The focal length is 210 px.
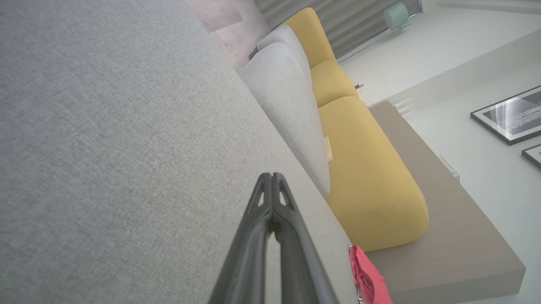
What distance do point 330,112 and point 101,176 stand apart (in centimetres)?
156.3

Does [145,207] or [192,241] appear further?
[192,241]

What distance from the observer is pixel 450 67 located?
1636 mm

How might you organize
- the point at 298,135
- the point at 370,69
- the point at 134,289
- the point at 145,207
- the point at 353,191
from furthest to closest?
the point at 370,69, the point at 353,191, the point at 298,135, the point at 145,207, the point at 134,289

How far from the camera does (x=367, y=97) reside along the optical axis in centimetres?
203.6

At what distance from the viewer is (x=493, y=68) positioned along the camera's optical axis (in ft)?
5.09

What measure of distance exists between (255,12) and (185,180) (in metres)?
3.25

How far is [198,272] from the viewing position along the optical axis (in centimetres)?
16.7

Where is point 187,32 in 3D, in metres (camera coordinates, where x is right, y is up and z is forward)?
(-0.118, 0.185, 0.291)

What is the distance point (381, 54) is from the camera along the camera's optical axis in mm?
2595

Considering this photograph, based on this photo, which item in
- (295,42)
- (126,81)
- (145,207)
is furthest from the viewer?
(295,42)

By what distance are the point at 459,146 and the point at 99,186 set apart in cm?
187.9

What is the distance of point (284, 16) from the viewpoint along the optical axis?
317.3cm

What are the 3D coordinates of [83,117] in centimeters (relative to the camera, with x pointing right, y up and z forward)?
(-12.5, 2.9, 13.3)

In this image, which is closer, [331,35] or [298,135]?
[298,135]

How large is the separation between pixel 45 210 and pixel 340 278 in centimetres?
47.0

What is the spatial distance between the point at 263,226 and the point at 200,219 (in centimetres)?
13.1

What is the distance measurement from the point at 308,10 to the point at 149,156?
2.94 meters

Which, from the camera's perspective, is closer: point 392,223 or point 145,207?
point 145,207

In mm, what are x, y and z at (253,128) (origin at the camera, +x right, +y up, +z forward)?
(-27, 53, 341)

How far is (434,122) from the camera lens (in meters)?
1.64

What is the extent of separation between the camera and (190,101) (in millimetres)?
229

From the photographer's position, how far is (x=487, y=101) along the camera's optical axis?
1.50 m
